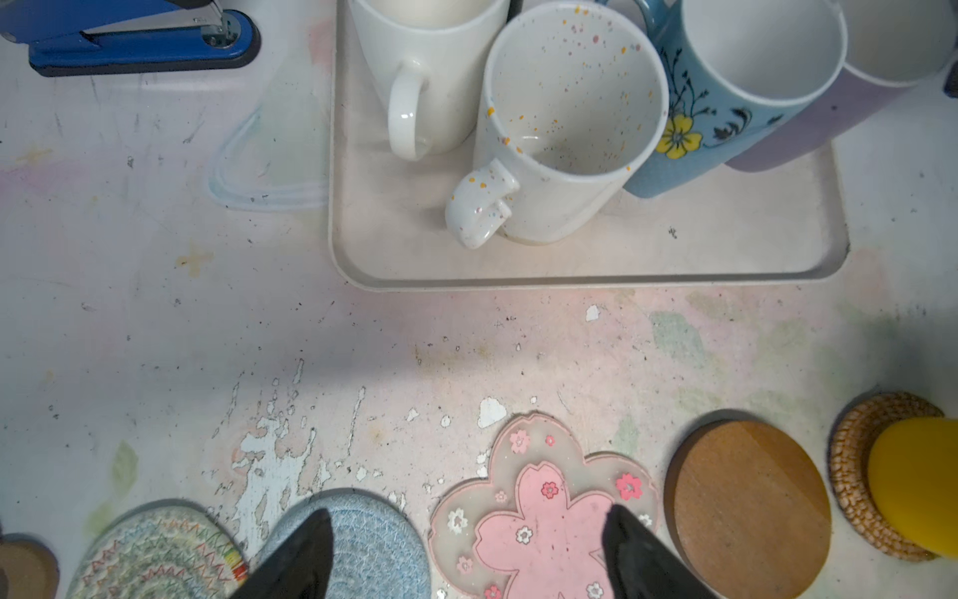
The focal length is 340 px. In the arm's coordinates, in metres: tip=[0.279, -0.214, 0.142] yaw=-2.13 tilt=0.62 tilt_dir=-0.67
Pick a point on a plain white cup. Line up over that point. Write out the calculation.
Plain white cup: at (429, 67)
Where the gripper would land: (448, 436)
Error right in the image: about -0.013 m
Error up in the image: about 0.174 m
Image right, in the arm's axes = (cos(yaw), sin(yaw)) = (cos(-2.13), sin(-2.13)) = (-0.531, -0.848)
Image up, in the arm's axes = (-sin(yaw), cos(yaw)) = (0.848, -0.531)
Move = error right * image right + error up * image up = -0.013 * (-0.531, -0.848) + 0.174 * (0.848, -0.531) = (0.154, -0.081) m
New position = tip + move = (0.279, -0.214) + (0.154, -0.081) = (0.433, -0.295) m
Distance to move = sqrt(0.154^2 + (-0.081)^2) = 0.174 m
Already lined up (within 0.02 m)? 0.174 >= 0.02, so no
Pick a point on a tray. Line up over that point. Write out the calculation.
Tray: at (571, 282)
Where the gripper would land: (448, 436)
Error right in the image: about 0.089 m
Error up in the image: about 0.101 m
Image right, in the arm's axes = (cos(yaw), sin(yaw)) = (cos(-2.13), sin(-2.13)) = (-0.531, -0.848)
Image up, in the arm's axes = (-sin(yaw), cos(yaw)) = (0.848, -0.531)
Move = error right * image right + error up * image up = 0.089 * (-0.531, -0.848) + 0.101 * (0.848, -0.531) = (0.038, -0.129) m
New position = tip + move = (0.279, -0.214) + (0.038, -0.129) = (0.317, -0.343) m
Distance to move = sqrt(0.038^2 + (-0.129)^2) = 0.134 m
Already lined up (within 0.02 m)? 0.134 >= 0.02, so no
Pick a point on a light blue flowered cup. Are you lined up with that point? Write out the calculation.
Light blue flowered cup: at (726, 94)
Where the gripper would land: (448, 436)
Error right in the image: about 0.123 m
Error up in the image: about 0.157 m
Image right, in the arm's axes = (cos(yaw), sin(yaw)) = (cos(-2.13), sin(-2.13)) = (-0.531, -0.848)
Image up, in the arm's axes = (-sin(yaw), cos(yaw)) = (0.848, -0.531)
Move = error right * image right + error up * image up = 0.123 * (-0.531, -0.848) + 0.157 * (0.848, -0.531) = (0.068, -0.188) m
New position = tip + move = (0.279, -0.214) + (0.068, -0.188) = (0.347, -0.402) m
Distance to move = sqrt(0.068^2 + (-0.188)^2) = 0.200 m
Lined up (within 0.02 m)? 0.200 >= 0.02, so no
